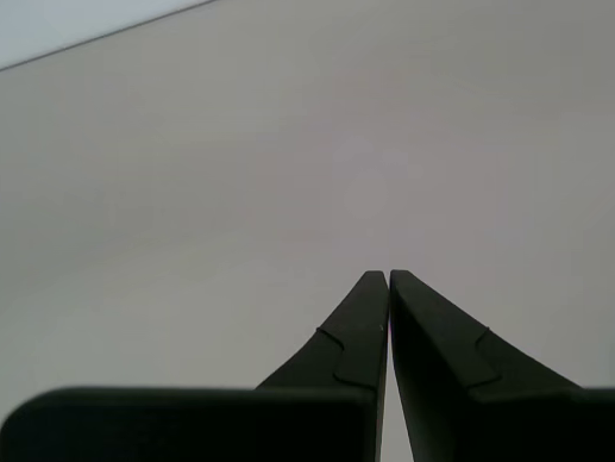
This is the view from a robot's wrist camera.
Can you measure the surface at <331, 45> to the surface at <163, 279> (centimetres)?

~19.7 cm

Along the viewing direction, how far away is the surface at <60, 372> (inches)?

~11.7 in

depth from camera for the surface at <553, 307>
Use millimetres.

~260 mm

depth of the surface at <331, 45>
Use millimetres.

~330 mm

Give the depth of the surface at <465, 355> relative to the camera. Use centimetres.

~6.4 cm

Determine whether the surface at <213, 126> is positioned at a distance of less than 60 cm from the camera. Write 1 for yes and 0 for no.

1

